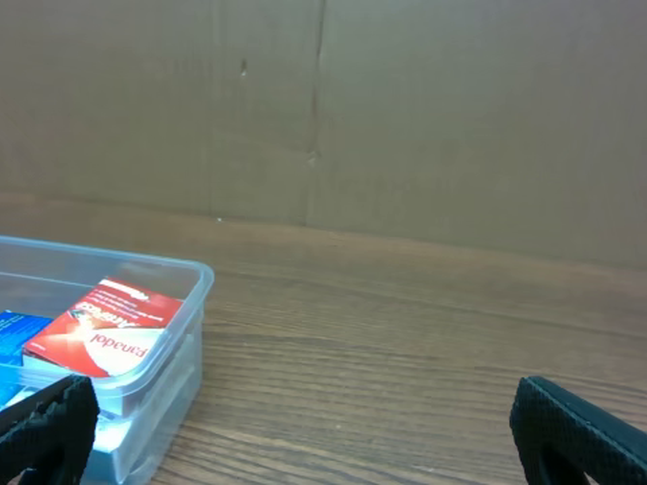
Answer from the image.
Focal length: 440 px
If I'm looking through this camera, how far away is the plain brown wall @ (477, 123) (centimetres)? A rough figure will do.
It's 57 cm away.
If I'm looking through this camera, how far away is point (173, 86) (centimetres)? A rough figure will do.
It's 59 cm away.
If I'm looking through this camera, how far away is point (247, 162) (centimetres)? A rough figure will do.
It's 62 cm away.
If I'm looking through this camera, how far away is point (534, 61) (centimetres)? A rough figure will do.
It's 53 cm away.
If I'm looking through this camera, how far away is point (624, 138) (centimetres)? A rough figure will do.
It's 55 cm away.
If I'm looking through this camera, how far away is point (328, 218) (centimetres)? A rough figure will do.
It's 64 cm away.
